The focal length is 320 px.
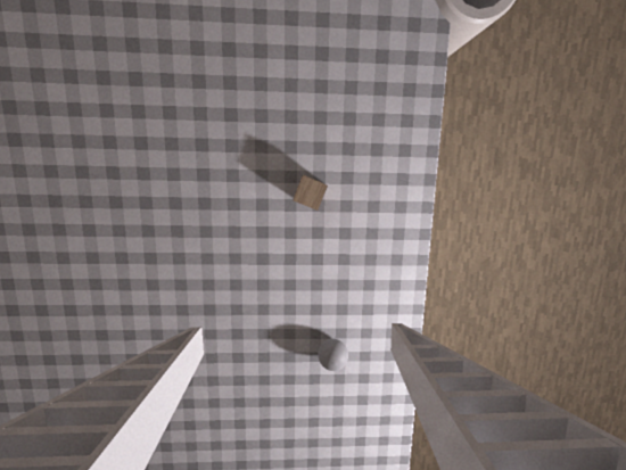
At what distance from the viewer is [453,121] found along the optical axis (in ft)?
3.34

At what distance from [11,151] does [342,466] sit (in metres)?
0.60

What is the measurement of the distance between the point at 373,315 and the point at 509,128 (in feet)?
3.11

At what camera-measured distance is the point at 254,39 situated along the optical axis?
353 millimetres

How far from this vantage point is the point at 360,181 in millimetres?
390

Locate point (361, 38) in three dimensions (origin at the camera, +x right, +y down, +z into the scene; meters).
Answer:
(0.056, -0.225, 0.356)

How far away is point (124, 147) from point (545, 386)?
1.60 meters

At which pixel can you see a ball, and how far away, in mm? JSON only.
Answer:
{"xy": [332, 354], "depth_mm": 397}

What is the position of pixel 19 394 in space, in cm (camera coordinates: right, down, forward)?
(-39.0, 21.2, 43.4)

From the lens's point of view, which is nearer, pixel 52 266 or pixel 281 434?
pixel 52 266

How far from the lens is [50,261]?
0.40 meters

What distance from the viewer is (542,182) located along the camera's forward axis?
1.07 m

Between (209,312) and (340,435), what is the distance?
10.42 inches

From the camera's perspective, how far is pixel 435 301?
3.763ft

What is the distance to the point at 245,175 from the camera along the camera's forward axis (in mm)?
384

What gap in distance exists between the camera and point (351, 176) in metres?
0.39

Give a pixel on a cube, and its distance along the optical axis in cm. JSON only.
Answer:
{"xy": [310, 192], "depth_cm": 36.0}

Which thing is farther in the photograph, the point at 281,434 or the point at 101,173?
the point at 281,434
